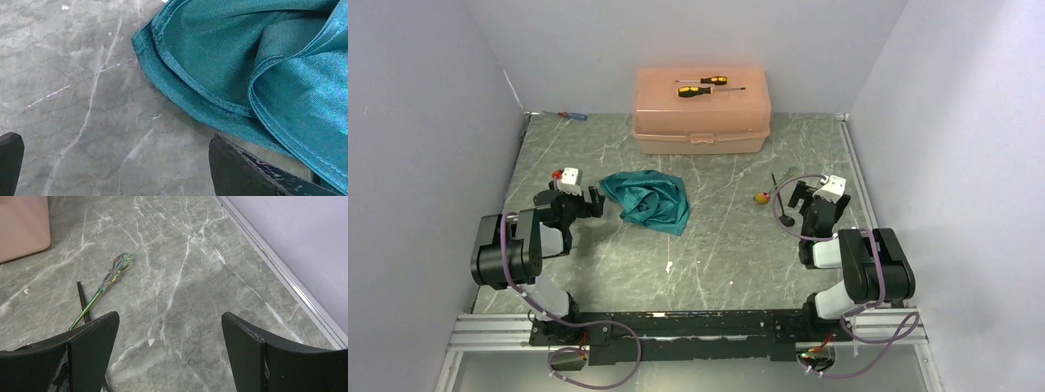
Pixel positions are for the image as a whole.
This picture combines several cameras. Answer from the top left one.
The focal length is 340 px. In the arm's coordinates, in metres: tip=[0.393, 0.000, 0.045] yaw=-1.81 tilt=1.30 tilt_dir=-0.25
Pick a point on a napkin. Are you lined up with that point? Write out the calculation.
Napkin: pixel (329, 66)
Where the gripper would land if lowered straight down: (112, 157)
Error right in the picture ≈ 0.106 m
Error up in the picture ≈ 0.040 m
Picture right, in the arm's axes = (cos(yaw), sin(yaw)) = (cos(-1.81), sin(-1.81)) = (-0.237, -0.972)
Picture up, in the arm's axes = (-sin(yaw), cos(yaw)) = (0.972, -0.237)
Move = error right × picture right + error up × picture up = 0.106 × (-0.237, -0.972) + 0.040 × (0.972, -0.237) = (0.014, -0.113) m
Goal = tip + move = (0.393, 0.000) + (0.014, -0.113) = (0.407, -0.113) m
Length of the move = √(0.014² + (-0.113)²) = 0.114 m
Lined up (within 0.02 m)? 0.114 ≥ 0.02, so no
